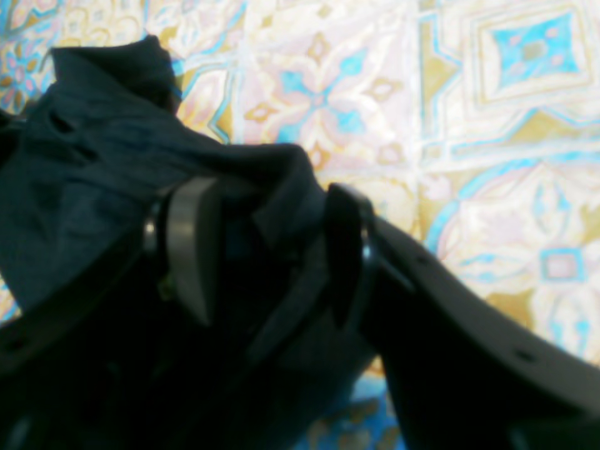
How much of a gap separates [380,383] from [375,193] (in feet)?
0.268

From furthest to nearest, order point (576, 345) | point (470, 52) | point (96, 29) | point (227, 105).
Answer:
point (96, 29), point (227, 105), point (470, 52), point (576, 345)

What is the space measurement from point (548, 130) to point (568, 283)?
0.060m

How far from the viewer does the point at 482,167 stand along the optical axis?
0.499 feet

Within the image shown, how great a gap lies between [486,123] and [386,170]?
4.4 cm

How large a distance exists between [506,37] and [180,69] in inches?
7.00

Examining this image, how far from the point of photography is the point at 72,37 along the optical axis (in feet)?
0.848

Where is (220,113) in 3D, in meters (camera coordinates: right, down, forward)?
(-0.048, -0.066, 0.199)

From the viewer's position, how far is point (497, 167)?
0.150 m

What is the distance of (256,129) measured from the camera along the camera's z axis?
190mm

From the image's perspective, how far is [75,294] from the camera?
0.212ft

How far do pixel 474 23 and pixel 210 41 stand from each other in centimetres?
14.5

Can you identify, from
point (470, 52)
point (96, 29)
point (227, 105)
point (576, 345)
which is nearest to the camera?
point (576, 345)

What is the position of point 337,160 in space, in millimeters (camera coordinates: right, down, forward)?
(18, -32, 172)

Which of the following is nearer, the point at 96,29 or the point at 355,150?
the point at 355,150

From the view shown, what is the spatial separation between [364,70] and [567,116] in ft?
0.285

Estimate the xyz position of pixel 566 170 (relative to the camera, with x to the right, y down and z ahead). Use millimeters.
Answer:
(102, -21, 143)

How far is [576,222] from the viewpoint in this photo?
0.139 m

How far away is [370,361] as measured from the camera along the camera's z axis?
138mm

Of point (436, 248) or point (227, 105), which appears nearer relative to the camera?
point (436, 248)

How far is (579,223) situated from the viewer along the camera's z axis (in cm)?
13.8

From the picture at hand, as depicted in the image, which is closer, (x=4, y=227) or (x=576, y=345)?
(x=576, y=345)

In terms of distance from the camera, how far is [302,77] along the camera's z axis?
186 millimetres
